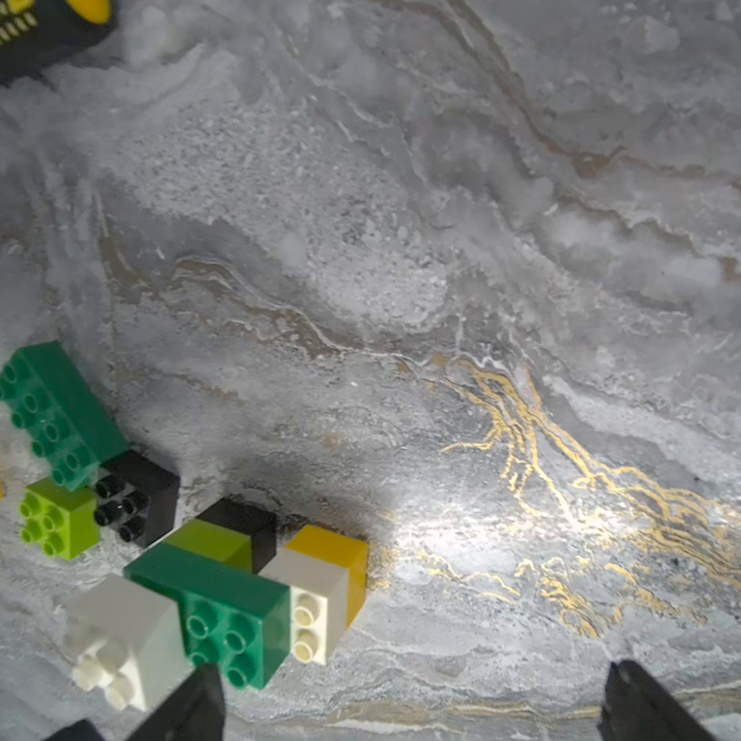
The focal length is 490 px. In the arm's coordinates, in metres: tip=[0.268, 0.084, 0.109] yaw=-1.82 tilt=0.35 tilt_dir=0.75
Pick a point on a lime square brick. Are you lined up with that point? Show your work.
Lime square brick: at (59, 513)
Going straight down, the gripper lands at: (503, 481)
Gap right in the picture ≈ -0.231 m
Gap up in the picture ≈ -0.043 m
Picture right, in the arm's axes = (cos(yaw), sin(yaw)) = (cos(-1.82), sin(-1.82)) = (-0.247, -0.969)
Picture up, in the arm's axes = (-sin(yaw), cos(yaw)) = (0.969, -0.247)
Move = gap right × picture right + gap up × picture up = -0.231 × (-0.247, -0.969) + (-0.043) × (0.969, -0.247) = (0.015, 0.234) m
New position = tip + move = (0.268, 0.084) + (0.015, 0.234) = (0.283, 0.318) m
Length of the move = √(0.015² + 0.234²) = 0.234 m
Lined up (within 0.02 m)? 0.234 ≥ 0.02, so no
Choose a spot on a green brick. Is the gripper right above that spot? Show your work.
Green brick: at (74, 432)
Going straight down, the gripper lands at: (503, 481)
Gap right in the picture ≈ -0.207 m
Gap up in the picture ≈ 0.002 m
Picture right, in the arm's axes = (cos(yaw), sin(yaw)) = (cos(-1.82), sin(-1.82)) = (-0.247, -0.969)
Picture up, in the arm's axes = (-sin(yaw), cos(yaw)) = (0.969, -0.247)
Move = gap right × picture right + gap up × picture up = -0.207 × (-0.247, -0.969) + 0.002 × (0.969, -0.247) = (0.053, 0.200) m
New position = tip + move = (0.268, 0.084) + (0.053, 0.200) = (0.321, 0.284) m
Length of the move = √(0.053² + 0.200²) = 0.207 m
Lined up (within 0.02 m)? 0.207 ≥ 0.02, so no
